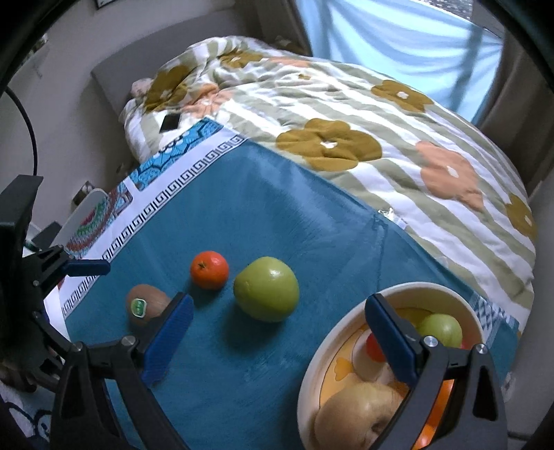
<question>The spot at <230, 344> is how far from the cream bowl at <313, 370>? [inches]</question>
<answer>3.3 in.</answer>
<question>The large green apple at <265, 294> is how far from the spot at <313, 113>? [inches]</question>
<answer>26.5 in.</answer>
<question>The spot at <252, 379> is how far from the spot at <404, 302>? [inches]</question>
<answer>6.1 in.</answer>
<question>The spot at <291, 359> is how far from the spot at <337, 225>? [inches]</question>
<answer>5.7 in.</answer>
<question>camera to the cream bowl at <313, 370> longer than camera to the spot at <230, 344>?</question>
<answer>No.</answer>
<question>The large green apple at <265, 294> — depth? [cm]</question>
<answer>15.5 cm.</answer>
